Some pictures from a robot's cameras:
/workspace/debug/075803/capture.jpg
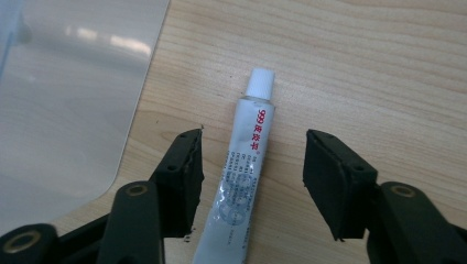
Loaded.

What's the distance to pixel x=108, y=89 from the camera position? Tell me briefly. The distance between the lens and pixel x=108, y=89 is 153 mm.
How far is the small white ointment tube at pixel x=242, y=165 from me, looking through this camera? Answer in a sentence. In this image, the depth of the small white ointment tube at pixel x=242, y=165 is roughly 131 mm.
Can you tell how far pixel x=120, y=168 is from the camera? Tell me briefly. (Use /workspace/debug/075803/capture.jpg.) Looking through the camera, pixel x=120, y=168 is about 153 mm away.
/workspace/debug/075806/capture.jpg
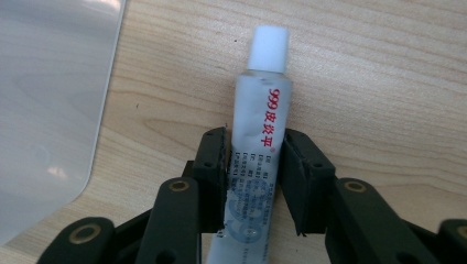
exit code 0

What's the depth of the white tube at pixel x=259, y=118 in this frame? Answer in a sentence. Looking through the camera, the white tube at pixel x=259, y=118 is about 78 mm away.
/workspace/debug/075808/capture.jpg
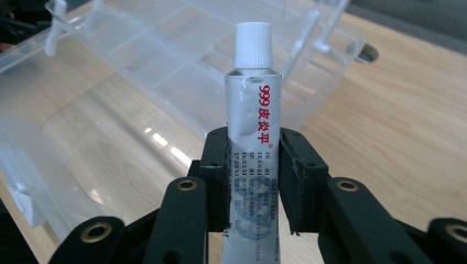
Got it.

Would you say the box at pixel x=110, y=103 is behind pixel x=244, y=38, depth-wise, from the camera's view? yes
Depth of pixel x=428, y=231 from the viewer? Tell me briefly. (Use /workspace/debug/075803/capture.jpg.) The photo places pixel x=428, y=231 at a depth of 52 mm.
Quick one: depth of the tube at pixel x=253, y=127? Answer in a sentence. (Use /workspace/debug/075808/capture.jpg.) Seen from the camera, the tube at pixel x=253, y=127 lies at a depth of 86 mm.
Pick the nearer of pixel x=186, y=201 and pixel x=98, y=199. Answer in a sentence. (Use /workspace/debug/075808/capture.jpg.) Comparing pixel x=186, y=201 with pixel x=98, y=199, the nearer to the camera is pixel x=186, y=201.
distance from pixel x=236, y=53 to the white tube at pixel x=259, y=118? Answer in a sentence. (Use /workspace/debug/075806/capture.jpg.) The straight-line distance between pixel x=236, y=53 and the white tube at pixel x=259, y=118 is 41 mm.
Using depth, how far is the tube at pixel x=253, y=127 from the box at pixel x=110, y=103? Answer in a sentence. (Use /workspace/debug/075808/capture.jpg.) The tube at pixel x=253, y=127 and the box at pixel x=110, y=103 sit about 352 mm from each other.
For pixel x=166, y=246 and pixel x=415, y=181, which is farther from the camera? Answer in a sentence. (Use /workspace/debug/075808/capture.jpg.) From the camera's viewpoint, the farther of pixel x=166, y=246 and pixel x=415, y=181 is pixel x=415, y=181.
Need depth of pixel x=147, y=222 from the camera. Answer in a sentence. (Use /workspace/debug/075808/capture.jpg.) The estimated depth of pixel x=147, y=222 from the camera is 66 mm.
